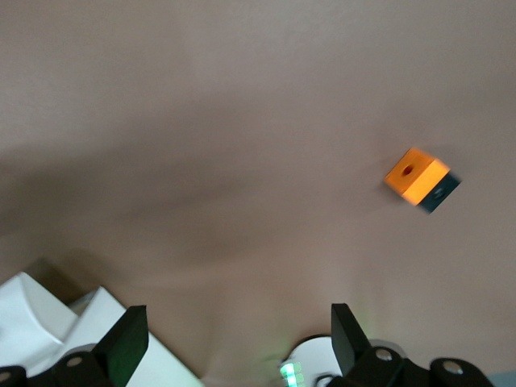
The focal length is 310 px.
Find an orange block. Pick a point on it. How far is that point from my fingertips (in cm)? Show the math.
Where the fingertips would meet: pixel (239, 308), depth ≈ 16.4 cm
Orange block: pixel (418, 172), depth ≈ 49.5 cm
Forward = object depth - fingertip depth = 49.5 - 16.4 = 33.1 cm
Right of the fingertips ≈ 26.3 cm
Down from the fingertips ≈ -9.5 cm
Distance = sqrt(forward^2 + right^2 + down^2) = sqrt(33.1^2 + 26.3^2 + (-9.5)^2) = 43.3 cm
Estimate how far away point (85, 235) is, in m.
0.58
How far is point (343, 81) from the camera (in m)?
0.49
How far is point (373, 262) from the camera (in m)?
0.63
